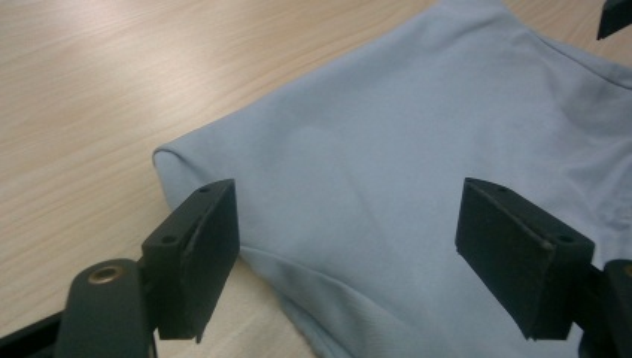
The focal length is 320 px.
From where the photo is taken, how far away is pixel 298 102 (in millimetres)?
220

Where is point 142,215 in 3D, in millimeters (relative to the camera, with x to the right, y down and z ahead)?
(-93, 19, 172)

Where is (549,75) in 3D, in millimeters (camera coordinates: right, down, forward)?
(207, -92, 285)

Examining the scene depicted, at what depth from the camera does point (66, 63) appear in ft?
0.802

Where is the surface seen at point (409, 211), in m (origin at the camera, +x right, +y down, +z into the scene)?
(0.053, 0.018, 0.186)

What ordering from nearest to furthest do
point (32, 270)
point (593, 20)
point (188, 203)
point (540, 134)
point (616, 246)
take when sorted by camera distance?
1. point (188, 203)
2. point (32, 270)
3. point (616, 246)
4. point (540, 134)
5. point (593, 20)

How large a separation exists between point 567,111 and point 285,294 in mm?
265

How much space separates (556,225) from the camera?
0.215ft

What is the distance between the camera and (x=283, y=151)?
19.6cm

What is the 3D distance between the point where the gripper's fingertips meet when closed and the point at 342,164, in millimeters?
90

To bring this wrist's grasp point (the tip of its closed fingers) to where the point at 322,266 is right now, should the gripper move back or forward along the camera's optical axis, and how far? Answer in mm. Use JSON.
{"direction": "forward", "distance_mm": 42}

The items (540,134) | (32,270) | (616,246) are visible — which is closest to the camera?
(32,270)

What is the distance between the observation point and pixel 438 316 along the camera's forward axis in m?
0.151

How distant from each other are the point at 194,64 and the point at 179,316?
9.18 inches

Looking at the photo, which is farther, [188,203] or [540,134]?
[540,134]

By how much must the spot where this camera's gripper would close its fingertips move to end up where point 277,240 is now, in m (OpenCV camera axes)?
(-0.028, 0.022, 0.043)

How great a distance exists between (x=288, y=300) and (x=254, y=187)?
61 millimetres

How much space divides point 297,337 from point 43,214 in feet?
0.480

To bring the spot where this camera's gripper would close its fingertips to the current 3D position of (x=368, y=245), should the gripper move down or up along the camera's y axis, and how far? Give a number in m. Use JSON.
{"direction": "down", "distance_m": 0.027}

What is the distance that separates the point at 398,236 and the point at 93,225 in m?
0.161

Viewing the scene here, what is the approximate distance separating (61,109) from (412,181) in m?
0.234

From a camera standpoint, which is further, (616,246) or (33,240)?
(616,246)

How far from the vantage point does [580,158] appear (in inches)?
8.96

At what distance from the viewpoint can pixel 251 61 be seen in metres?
0.265

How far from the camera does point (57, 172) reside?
0.184 metres

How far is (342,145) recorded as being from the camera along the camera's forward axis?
210mm

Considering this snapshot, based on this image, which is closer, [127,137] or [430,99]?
[127,137]
